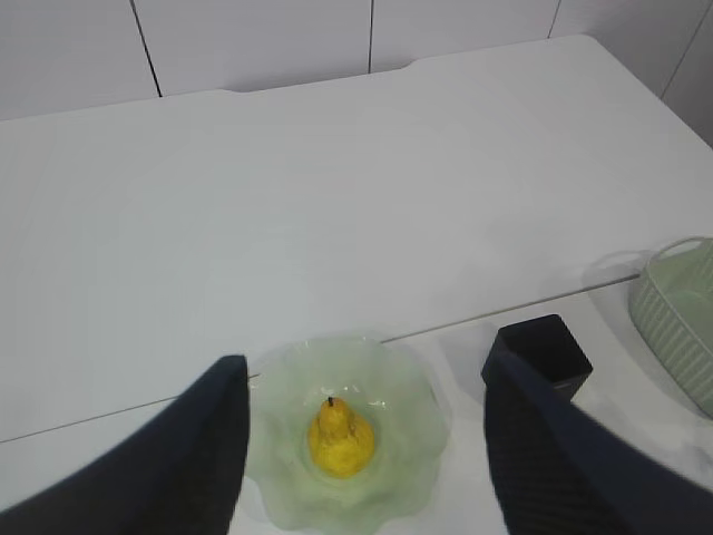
Prompt: the yellow pear seen at (340, 437), width
Response: about 0.069 m

